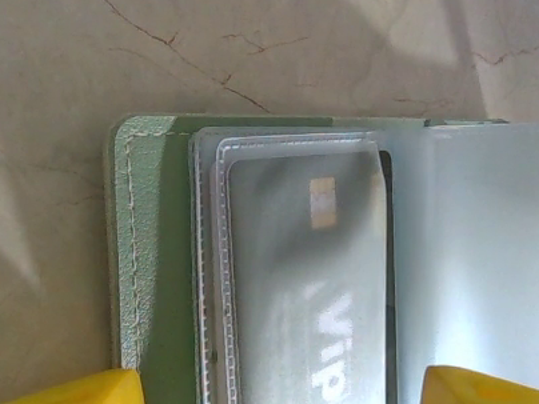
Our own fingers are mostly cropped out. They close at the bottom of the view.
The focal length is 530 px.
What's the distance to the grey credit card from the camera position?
4.5 inches

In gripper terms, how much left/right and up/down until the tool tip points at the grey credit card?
0.2 inches right, 0.1 inches up

